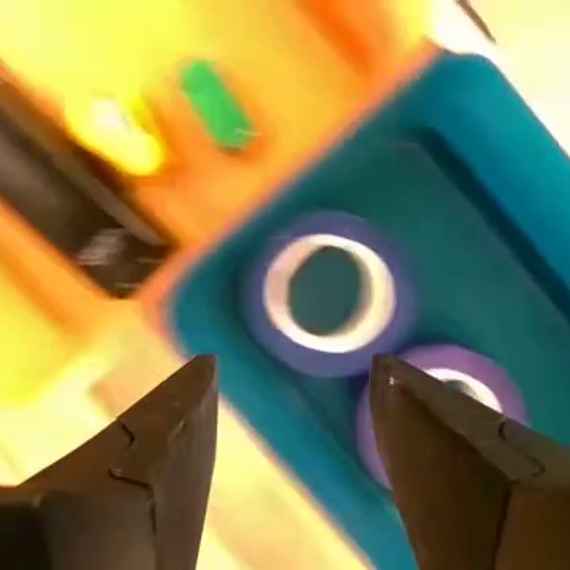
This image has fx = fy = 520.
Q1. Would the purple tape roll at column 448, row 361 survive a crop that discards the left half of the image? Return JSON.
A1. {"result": "yes"}

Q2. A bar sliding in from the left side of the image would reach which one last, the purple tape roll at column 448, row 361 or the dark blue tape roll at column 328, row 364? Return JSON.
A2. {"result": "the purple tape roll"}

